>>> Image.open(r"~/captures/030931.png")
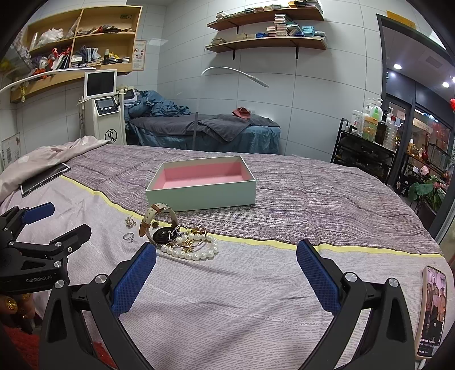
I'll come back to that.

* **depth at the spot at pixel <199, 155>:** 60.3 cm
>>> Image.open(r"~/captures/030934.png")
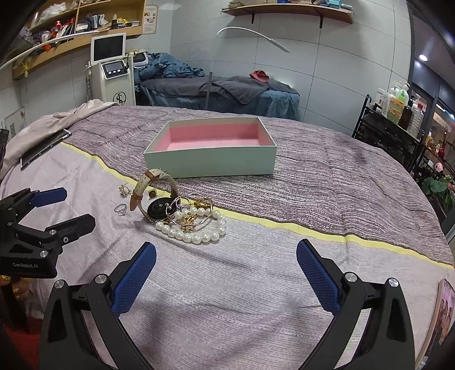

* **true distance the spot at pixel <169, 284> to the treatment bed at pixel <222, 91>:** 97.0 cm
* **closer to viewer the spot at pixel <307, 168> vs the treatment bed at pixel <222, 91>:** the spot at pixel <307, 168>
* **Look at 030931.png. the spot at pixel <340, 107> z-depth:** 101.4 cm
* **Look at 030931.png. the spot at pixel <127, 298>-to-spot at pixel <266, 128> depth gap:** 105.1 cm
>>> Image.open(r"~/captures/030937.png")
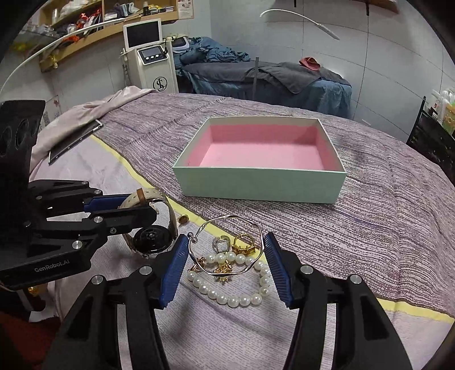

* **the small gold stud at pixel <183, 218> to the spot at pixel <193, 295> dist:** 9.1 cm
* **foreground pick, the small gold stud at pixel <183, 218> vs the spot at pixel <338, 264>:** the spot at pixel <338, 264>
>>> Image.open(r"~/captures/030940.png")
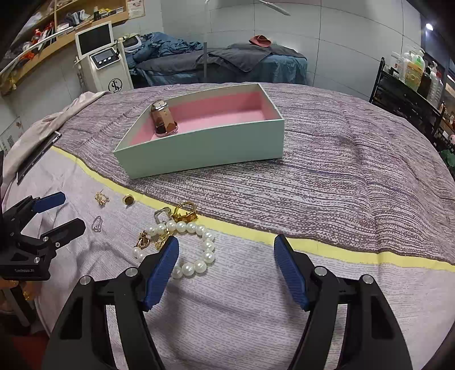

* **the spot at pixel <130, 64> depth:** 128.1 cm
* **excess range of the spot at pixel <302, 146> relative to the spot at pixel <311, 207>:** 5.7 cm
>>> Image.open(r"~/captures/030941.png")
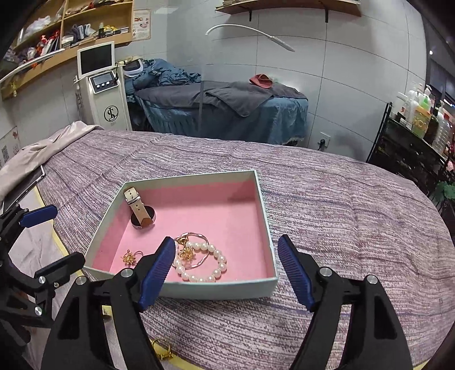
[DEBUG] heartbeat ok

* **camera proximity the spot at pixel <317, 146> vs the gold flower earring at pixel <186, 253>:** the gold flower earring at pixel <186, 253>
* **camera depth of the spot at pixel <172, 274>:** 17.5 cm
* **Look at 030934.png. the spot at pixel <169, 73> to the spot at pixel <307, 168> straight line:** 191.7 cm
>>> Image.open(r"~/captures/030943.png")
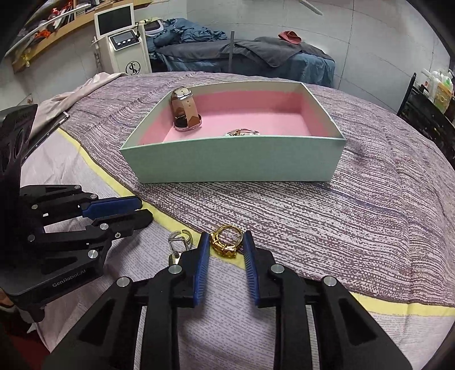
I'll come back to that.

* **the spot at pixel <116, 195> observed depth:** 16.6 cm
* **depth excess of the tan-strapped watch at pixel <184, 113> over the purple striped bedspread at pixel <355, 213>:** 9.6 cm
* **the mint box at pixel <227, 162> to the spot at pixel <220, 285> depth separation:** 3.8 cm
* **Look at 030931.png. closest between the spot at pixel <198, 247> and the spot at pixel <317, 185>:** the spot at pixel <198, 247>
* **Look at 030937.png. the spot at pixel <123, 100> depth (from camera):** 59.0 cm
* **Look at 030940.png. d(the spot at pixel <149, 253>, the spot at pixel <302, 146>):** 21.0 cm
